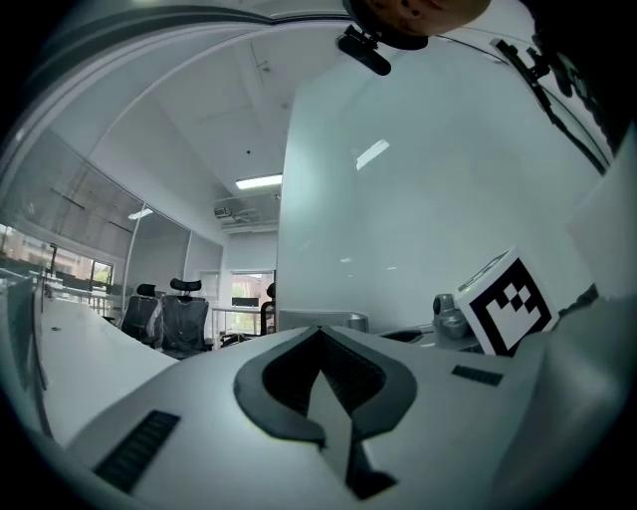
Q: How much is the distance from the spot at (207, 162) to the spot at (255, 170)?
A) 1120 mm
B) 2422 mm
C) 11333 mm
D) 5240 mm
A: A
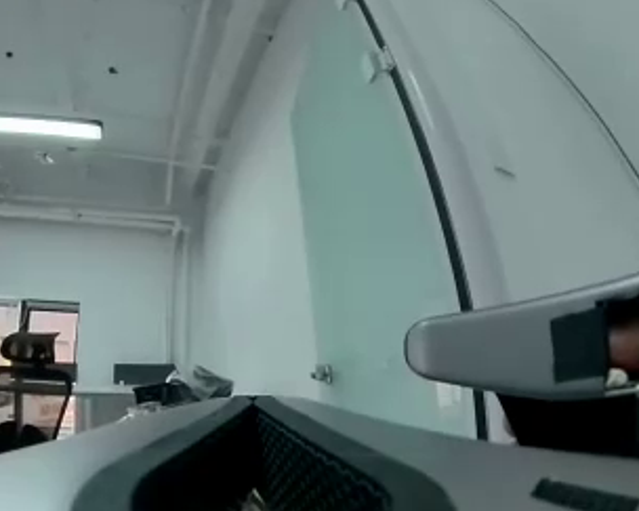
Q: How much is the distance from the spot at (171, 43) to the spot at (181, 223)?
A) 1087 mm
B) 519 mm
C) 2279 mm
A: C
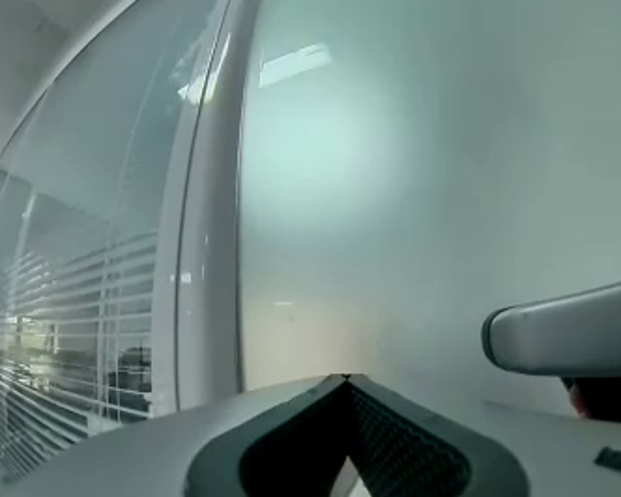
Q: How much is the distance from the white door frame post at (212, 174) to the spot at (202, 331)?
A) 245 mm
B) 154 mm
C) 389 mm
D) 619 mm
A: B
